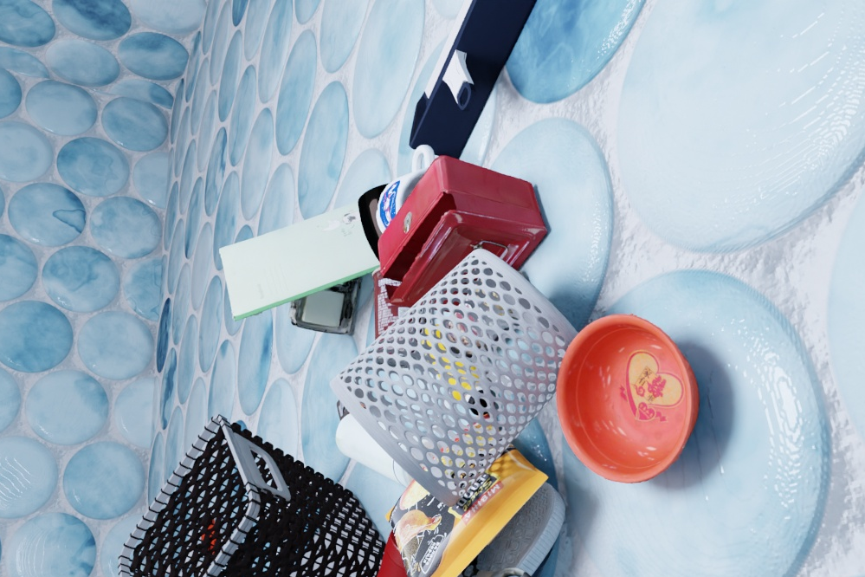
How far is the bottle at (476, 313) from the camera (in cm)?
84.6
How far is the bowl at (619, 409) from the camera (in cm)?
62.6
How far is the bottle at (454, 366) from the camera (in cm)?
89.7
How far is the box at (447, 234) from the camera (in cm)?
85.0
